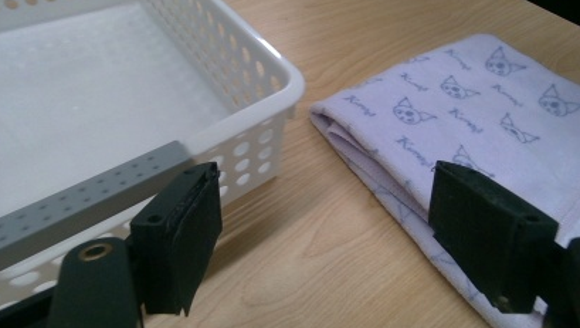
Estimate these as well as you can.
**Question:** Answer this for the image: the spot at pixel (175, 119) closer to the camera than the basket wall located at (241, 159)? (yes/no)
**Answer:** No.

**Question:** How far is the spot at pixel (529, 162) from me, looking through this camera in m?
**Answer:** 0.202 metres.

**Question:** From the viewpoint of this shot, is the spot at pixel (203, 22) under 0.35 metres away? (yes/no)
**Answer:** Yes.

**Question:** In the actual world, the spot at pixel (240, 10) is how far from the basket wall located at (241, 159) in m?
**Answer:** 0.237 metres.

